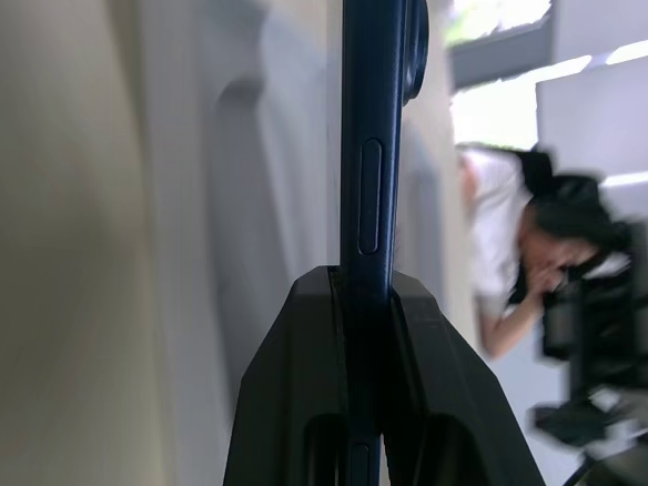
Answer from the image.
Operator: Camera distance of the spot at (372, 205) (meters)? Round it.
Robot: 0.07
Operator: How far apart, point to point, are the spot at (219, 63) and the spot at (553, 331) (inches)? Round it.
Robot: 8
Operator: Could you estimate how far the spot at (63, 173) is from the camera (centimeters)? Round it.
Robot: 9
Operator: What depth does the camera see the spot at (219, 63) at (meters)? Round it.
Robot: 0.13
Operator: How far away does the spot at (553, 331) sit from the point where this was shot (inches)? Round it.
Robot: 8
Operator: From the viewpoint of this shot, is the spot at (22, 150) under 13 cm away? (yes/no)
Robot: Yes.
